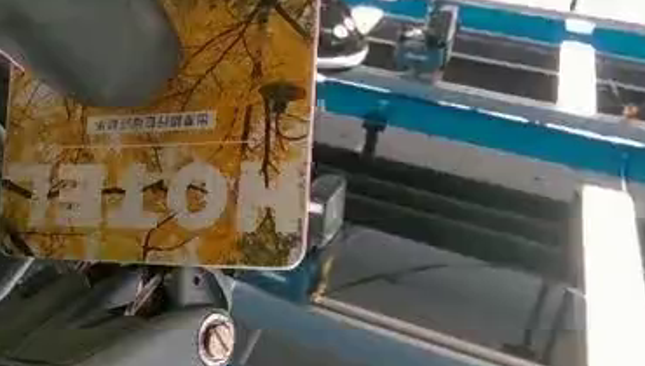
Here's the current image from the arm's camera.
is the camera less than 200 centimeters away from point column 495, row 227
no
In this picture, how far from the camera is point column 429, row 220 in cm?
351 centimeters
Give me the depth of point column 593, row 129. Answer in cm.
411 centimeters
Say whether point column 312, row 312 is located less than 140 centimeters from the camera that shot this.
no
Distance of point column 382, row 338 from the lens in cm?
244 centimeters
